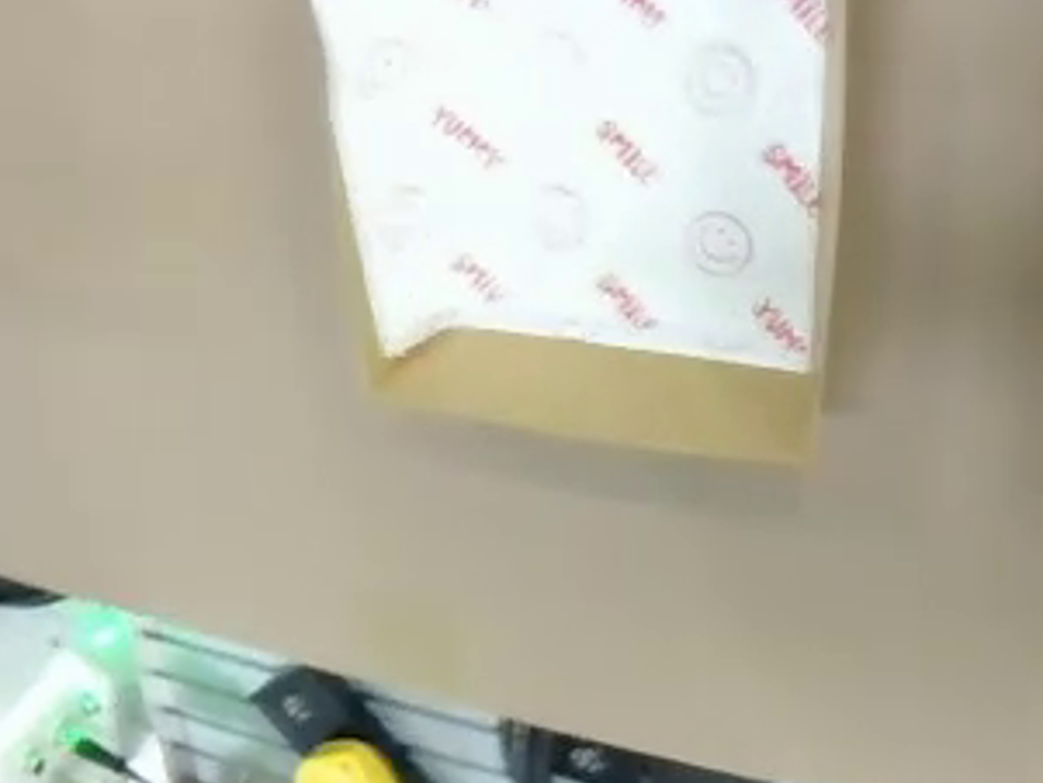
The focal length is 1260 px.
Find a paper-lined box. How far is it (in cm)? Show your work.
Location: (580, 46)
Edge pixels: (337, 157), (840, 157)
Size in the image = 840 - 337 = 503 px
Actual size ~ 12.9 cm
Depth = focal length * actual size / size in the image = 1260 * 12.9 / 503 = 32.3 cm
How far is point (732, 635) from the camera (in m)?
0.381
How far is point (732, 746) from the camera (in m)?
0.404
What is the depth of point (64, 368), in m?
0.440
